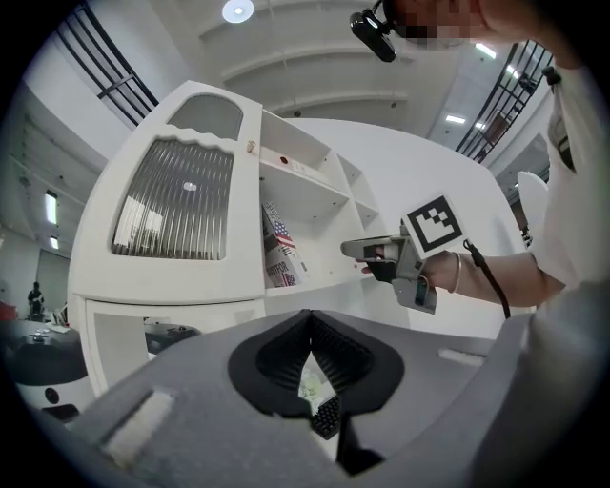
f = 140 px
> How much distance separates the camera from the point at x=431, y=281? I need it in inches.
6.7 in.
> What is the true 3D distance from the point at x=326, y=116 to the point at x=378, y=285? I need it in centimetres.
433.1 cm.
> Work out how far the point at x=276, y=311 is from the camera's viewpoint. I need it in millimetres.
524 mm.
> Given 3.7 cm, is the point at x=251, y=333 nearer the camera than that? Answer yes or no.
No.
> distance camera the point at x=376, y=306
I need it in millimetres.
719 mm.
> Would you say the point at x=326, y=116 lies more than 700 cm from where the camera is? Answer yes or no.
No.
